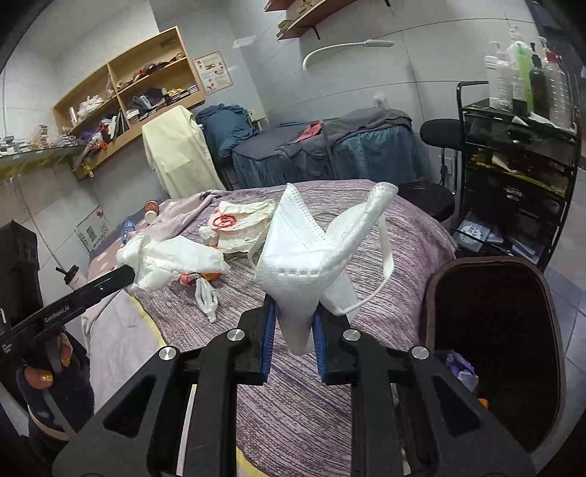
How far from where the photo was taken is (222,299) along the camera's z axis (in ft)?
1.123

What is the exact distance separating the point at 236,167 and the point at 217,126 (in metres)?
0.650

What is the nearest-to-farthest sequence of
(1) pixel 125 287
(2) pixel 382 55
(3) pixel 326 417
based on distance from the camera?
(3) pixel 326 417 → (1) pixel 125 287 → (2) pixel 382 55

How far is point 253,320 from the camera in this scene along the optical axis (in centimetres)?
9.0

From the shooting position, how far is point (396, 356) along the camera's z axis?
0.227 feet

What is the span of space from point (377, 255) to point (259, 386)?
0.640 ft

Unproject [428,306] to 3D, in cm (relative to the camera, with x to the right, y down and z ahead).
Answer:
(16.6, 8.5, 23.3)

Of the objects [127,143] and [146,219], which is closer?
[146,219]

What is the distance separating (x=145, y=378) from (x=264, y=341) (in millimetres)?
46

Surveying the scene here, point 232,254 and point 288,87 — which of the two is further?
point 288,87

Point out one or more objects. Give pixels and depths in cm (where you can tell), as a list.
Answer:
- black trolley (512,164)
- wall poster (212,72): 220.7 cm
- dark brown bin (494,348)

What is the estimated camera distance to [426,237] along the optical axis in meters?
0.309

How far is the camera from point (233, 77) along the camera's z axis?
2.357 m

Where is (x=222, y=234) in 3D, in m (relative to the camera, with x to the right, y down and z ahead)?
(-0.133, -0.005, 0.406)

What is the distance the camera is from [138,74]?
3.985 ft

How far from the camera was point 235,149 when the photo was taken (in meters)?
1.989

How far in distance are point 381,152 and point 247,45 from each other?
2.485 meters

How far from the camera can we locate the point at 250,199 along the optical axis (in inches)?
24.35
